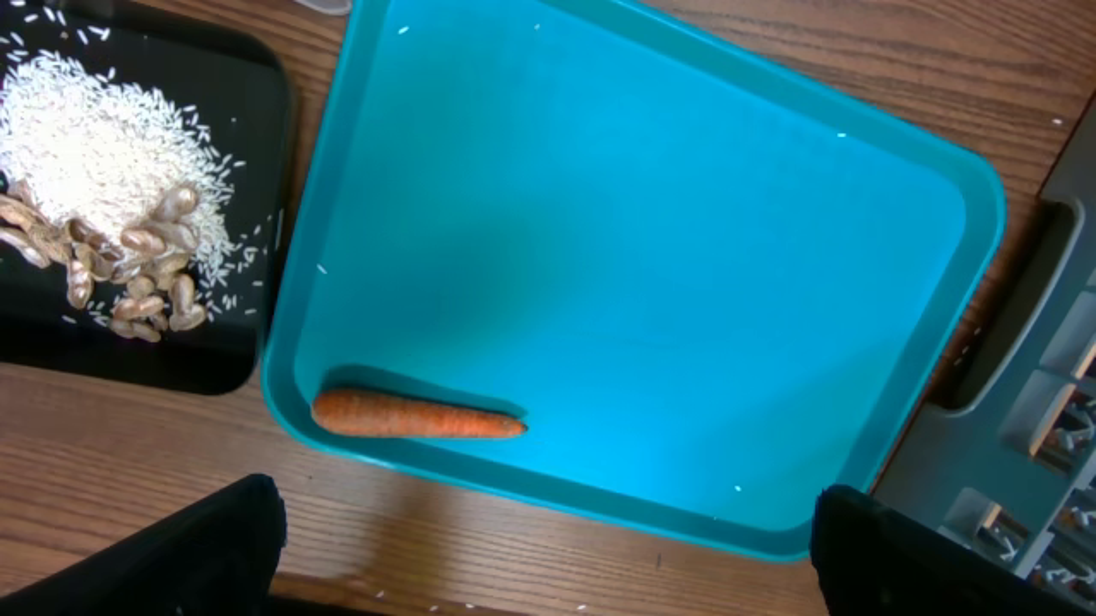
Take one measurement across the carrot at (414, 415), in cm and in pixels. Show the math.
True size ≈ 12.4 cm
Endpoints: (312, 410), (519, 421)
Size in the image = √((519 - 312)² + (421 - 410)²) = 207 px
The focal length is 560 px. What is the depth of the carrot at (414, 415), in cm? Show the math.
Depth = focal length × true size / size in the image = 560 × 12.4 / 207 = 33.5 cm
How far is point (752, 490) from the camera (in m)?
0.401
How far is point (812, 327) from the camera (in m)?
0.370
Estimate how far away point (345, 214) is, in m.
0.317
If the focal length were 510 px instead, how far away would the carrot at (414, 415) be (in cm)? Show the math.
Depth = focal length × true size / size in the image = 510 × 12.4 / 207 = 30.6 cm
